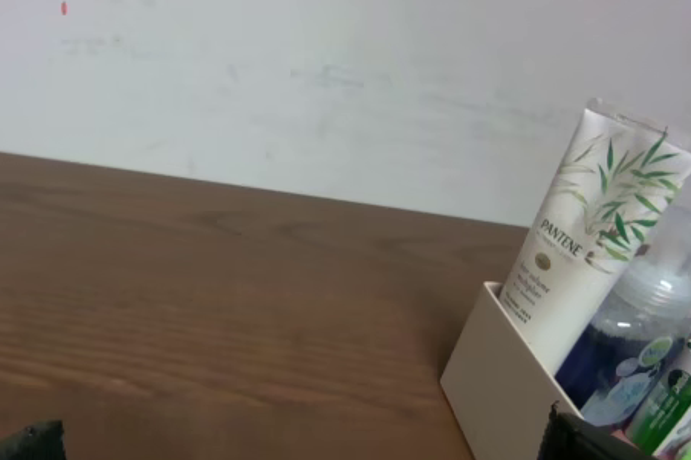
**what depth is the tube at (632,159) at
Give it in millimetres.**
238 millimetres

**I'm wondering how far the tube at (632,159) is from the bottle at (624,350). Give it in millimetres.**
123 millimetres

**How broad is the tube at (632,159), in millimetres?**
53 millimetres

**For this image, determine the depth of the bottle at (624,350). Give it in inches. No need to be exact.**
12 inches

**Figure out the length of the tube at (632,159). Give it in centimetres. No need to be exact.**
12 centimetres

